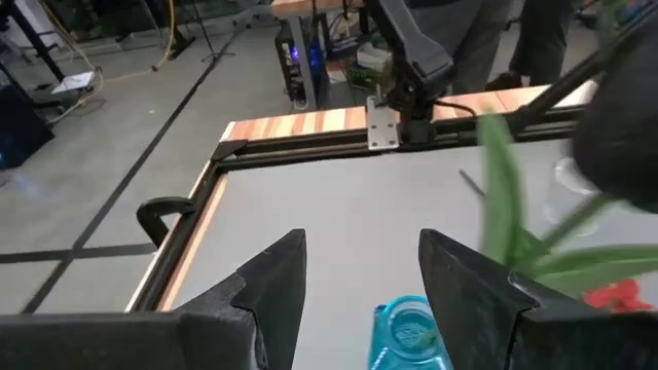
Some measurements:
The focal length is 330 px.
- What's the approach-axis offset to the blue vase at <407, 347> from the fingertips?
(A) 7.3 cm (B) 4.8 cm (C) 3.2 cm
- A
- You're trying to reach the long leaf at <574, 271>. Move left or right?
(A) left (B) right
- B
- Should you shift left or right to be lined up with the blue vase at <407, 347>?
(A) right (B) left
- A
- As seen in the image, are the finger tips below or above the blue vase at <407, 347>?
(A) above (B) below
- A
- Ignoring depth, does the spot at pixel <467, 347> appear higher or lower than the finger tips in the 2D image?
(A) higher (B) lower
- B
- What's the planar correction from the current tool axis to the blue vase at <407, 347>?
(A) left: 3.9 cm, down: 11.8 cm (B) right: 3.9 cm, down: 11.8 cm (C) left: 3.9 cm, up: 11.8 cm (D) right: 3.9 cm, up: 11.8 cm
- B
